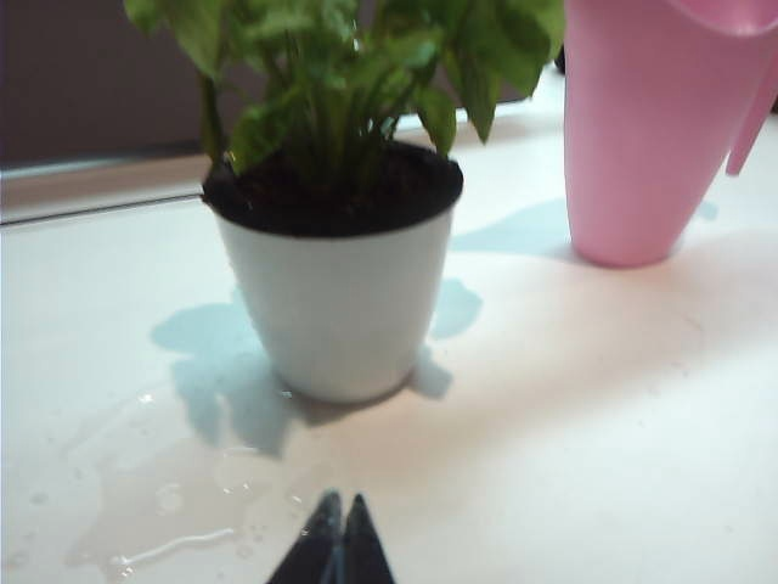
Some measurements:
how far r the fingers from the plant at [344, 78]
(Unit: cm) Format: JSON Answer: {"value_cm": 15.4}
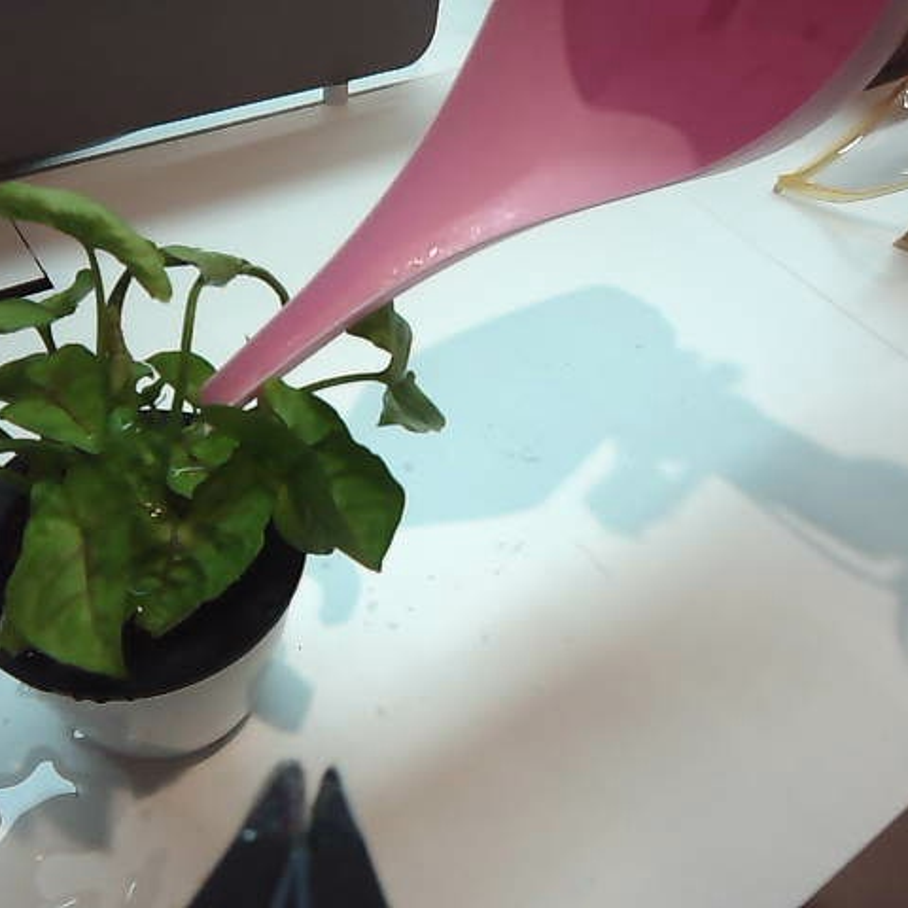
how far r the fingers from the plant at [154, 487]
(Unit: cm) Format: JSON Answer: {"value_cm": 18.2}
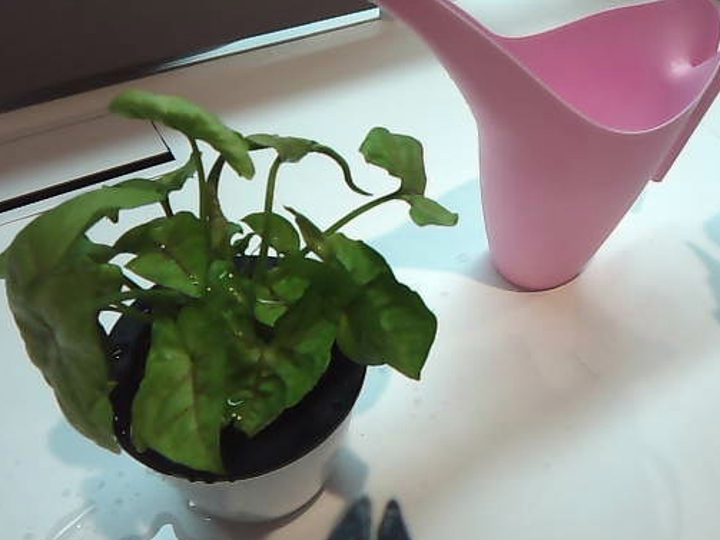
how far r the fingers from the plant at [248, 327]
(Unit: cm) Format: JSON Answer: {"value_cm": 18.0}
